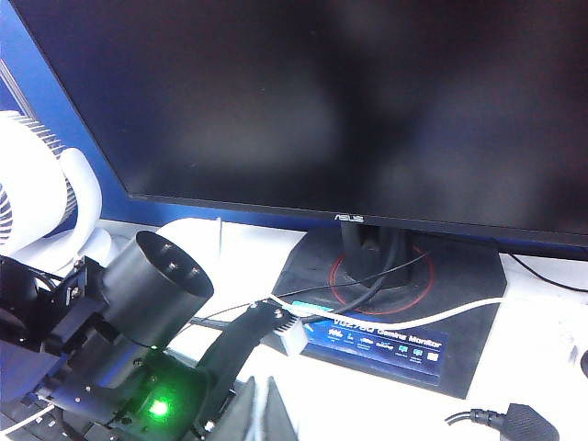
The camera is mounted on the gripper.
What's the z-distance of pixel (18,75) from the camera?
Estimated at 27.5 inches.
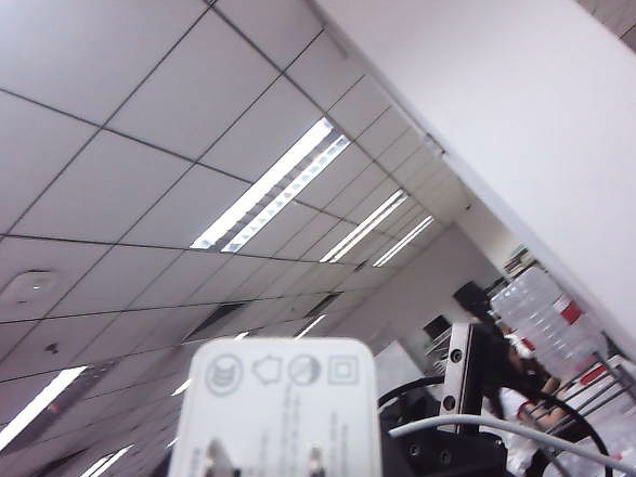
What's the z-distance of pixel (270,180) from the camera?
Estimated at 117.6 inches.
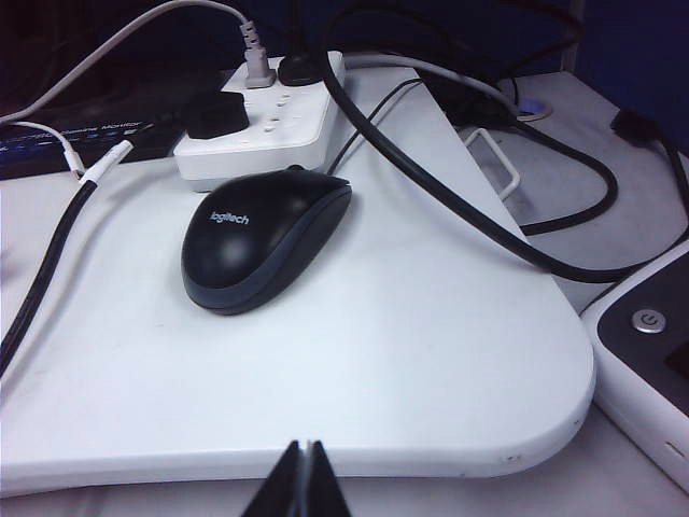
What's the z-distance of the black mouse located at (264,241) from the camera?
Estimated at 8.3 inches.
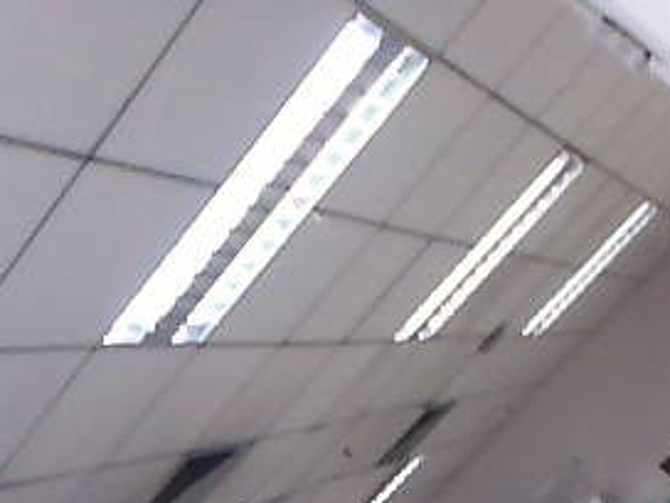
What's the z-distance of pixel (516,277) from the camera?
Estimated at 206.8 inches.
